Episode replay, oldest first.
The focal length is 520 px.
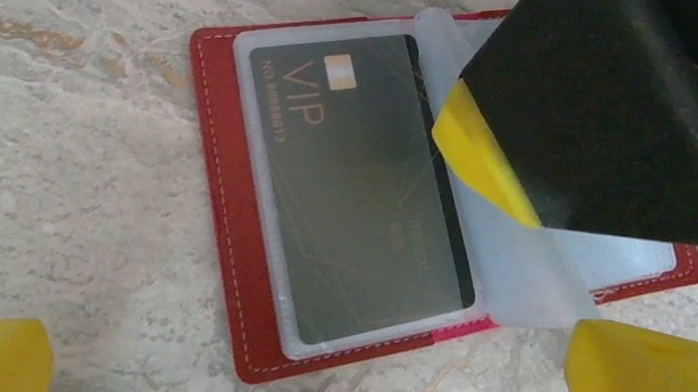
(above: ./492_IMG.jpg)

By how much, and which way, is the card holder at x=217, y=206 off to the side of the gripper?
2.7 centimetres left
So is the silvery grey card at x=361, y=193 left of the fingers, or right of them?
right
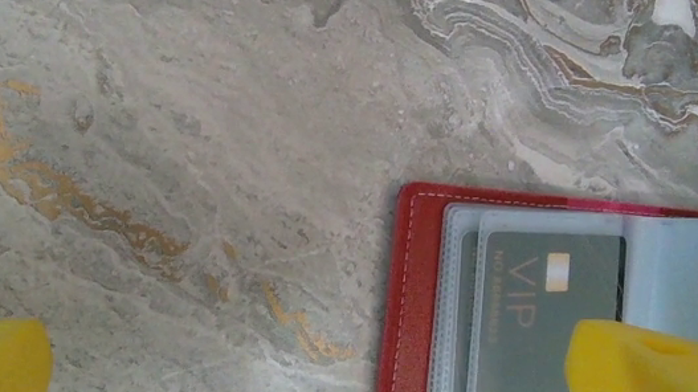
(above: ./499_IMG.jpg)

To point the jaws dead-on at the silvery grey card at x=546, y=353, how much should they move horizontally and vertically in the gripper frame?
7.6 centimetres right, 5.5 centimetres down
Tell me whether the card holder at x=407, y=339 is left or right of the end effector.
right
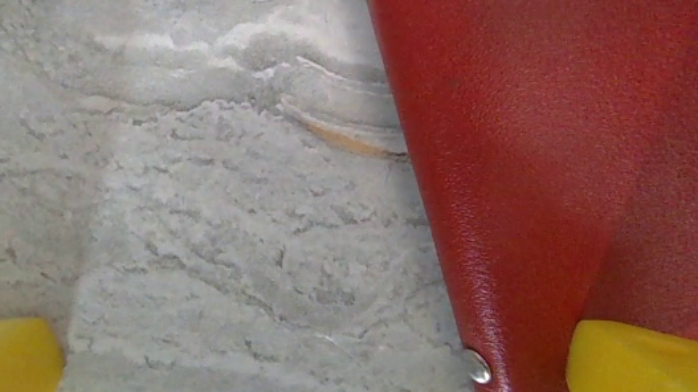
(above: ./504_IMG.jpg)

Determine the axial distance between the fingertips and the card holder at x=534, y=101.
approx. 0.9 centimetres
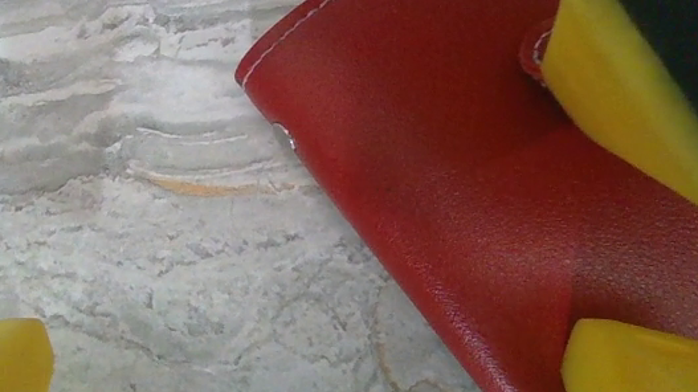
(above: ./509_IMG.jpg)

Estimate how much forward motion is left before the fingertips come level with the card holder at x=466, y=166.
approx. 1.7 centimetres
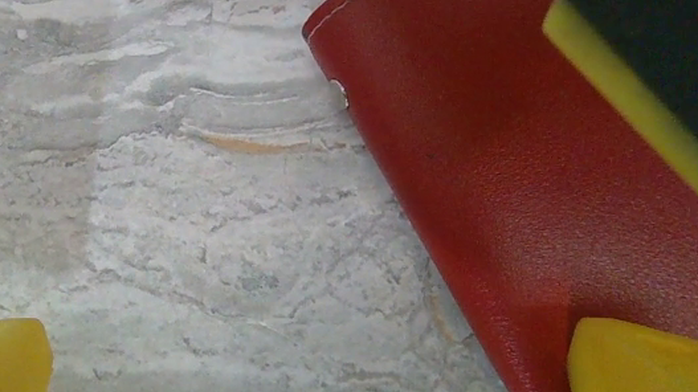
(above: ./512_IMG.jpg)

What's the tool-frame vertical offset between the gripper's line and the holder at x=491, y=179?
2.6 centimetres up
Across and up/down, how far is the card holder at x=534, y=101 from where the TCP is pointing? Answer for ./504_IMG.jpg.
3.6 centimetres right, 4.4 centimetres up
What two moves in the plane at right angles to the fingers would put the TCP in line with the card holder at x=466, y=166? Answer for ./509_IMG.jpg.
2.9 centimetres right, 2.8 centimetres up
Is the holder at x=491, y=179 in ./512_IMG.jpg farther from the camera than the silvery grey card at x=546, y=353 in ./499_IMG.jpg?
no
